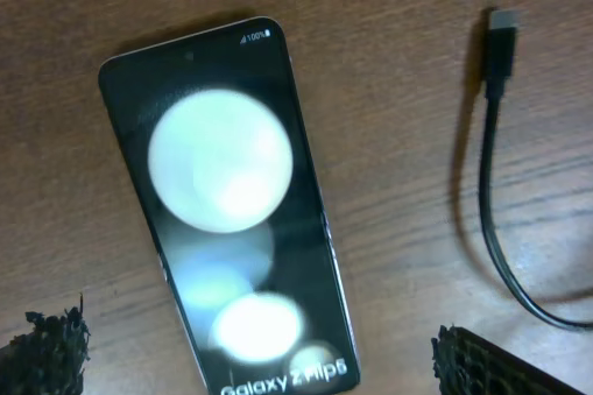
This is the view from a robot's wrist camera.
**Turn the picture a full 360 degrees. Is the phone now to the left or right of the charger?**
left

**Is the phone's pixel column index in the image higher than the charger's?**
no

